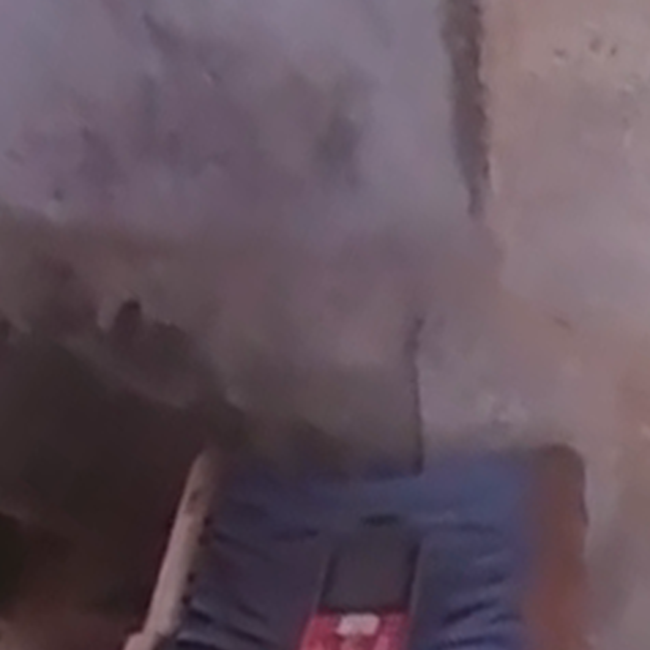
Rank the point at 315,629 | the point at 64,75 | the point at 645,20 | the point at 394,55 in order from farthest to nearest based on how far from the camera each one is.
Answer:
the point at 64,75
the point at 394,55
the point at 645,20
the point at 315,629

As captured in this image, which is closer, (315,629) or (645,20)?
(315,629)

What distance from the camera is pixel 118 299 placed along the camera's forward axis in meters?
1.23

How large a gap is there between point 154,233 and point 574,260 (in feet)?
1.10

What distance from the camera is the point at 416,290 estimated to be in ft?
3.61

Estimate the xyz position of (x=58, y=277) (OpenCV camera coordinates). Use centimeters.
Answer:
(-20.4, -3.8, 125.1)

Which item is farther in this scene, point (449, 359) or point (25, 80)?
point (25, 80)

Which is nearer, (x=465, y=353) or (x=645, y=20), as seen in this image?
(x=645, y=20)

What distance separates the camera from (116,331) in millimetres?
1240

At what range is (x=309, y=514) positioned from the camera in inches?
36.52

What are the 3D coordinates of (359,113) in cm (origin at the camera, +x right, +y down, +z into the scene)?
(2.3, -14.4, 108.5)

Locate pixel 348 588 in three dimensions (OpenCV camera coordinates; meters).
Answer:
(0.013, 0.138, 0.855)

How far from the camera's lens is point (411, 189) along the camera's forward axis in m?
1.08

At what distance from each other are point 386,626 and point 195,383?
0.44 metres

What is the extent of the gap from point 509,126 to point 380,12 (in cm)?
11.4

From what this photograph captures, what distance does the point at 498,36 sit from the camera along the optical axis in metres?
1.01

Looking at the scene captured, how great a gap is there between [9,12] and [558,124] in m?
0.43

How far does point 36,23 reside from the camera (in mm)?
1188

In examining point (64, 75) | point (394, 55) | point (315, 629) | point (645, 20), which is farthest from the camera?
point (64, 75)

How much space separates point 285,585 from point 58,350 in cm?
45.5

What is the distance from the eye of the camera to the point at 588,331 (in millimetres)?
1051

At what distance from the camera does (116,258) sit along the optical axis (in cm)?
122.2

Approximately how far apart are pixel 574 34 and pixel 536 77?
1.68 inches
